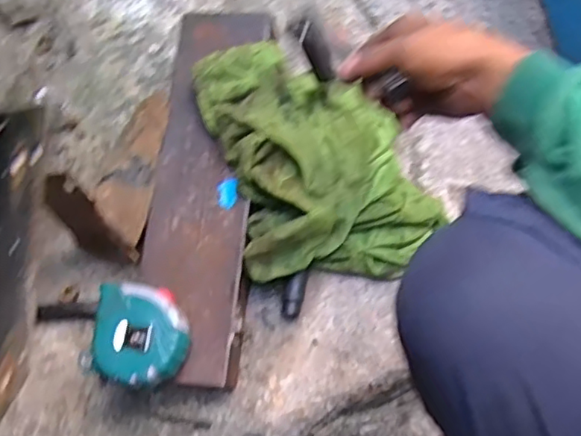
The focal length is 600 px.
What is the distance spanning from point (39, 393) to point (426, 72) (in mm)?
523

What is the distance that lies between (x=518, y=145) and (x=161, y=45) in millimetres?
524

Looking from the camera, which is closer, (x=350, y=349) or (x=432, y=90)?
(x=432, y=90)

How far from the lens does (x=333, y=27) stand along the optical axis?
29.45 inches

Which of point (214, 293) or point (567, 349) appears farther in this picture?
point (214, 293)

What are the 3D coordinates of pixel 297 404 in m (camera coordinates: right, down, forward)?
(0.008, 0.193, 0.622)

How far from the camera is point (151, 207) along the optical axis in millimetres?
662

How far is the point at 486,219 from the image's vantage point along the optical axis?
1.178 ft

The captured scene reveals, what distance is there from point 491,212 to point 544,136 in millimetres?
74

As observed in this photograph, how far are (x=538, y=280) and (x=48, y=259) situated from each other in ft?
1.848

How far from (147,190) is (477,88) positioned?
37.0 cm

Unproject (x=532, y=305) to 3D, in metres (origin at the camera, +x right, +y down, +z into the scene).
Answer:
(0.133, 0.048, 0.324)

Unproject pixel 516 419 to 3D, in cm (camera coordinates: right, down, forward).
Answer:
(12.1, 10.8, 31.5)

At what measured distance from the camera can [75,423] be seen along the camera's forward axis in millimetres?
645

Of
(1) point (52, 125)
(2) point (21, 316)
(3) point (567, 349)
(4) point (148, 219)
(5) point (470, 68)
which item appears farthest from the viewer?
(1) point (52, 125)

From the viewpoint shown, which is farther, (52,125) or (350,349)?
(52,125)

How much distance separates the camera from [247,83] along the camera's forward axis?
0.679m

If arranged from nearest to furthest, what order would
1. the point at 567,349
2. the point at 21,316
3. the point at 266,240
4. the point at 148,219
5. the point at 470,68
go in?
the point at 21,316, the point at 567,349, the point at 470,68, the point at 266,240, the point at 148,219

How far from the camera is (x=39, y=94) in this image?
0.774 m

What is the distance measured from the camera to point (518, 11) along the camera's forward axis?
78.8 centimetres

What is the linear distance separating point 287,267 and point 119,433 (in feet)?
0.821

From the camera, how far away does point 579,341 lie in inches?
12.36

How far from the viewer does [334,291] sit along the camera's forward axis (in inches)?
25.60
